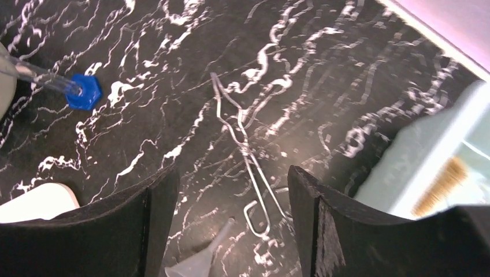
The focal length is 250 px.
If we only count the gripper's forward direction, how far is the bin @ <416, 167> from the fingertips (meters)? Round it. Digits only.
0.03

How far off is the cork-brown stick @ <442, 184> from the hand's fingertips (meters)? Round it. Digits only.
0.31

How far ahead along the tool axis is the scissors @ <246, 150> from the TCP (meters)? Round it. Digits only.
0.13

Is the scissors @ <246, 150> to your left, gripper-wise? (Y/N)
N

